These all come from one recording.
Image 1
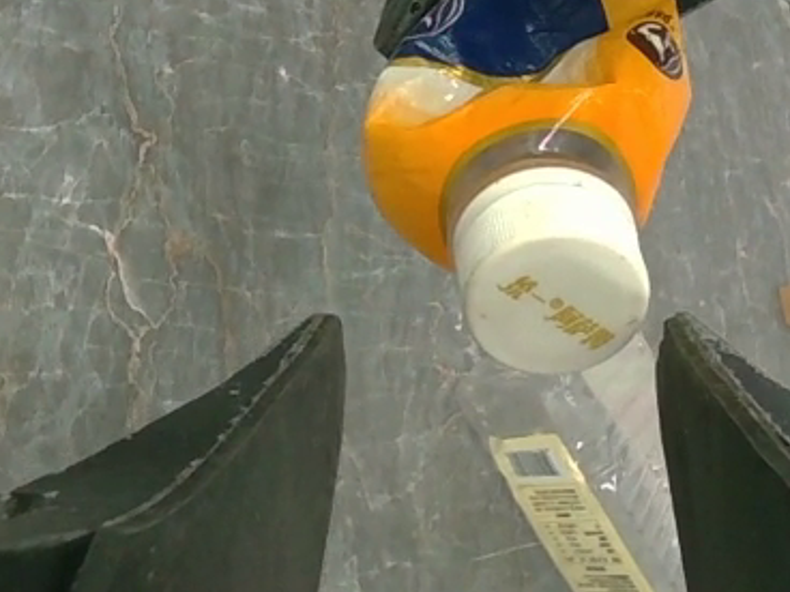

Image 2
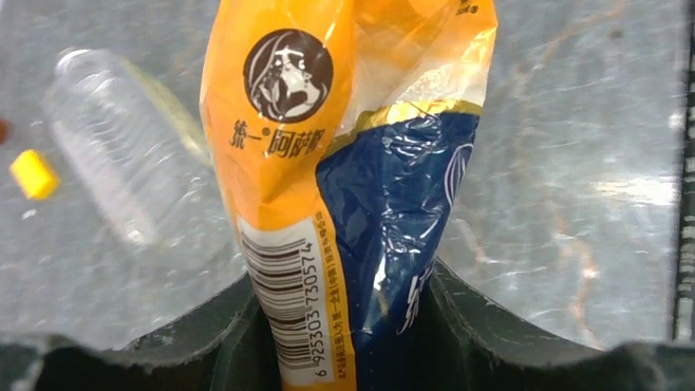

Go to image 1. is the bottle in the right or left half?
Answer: Right
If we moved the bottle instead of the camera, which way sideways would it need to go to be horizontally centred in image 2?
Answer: Right
